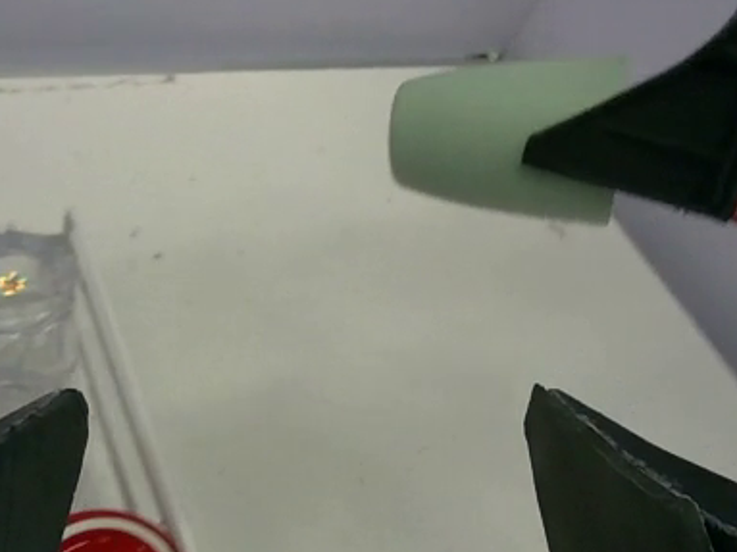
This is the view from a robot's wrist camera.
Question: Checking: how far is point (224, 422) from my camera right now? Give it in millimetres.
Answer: 515 millimetres

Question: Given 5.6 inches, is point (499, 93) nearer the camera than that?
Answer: no

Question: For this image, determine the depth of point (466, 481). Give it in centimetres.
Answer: 56.7 centimetres

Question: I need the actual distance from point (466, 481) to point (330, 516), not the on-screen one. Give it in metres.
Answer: 0.119 metres

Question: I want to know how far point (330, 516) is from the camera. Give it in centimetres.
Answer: 50.5 centimetres

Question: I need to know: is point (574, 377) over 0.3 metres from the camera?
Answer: yes

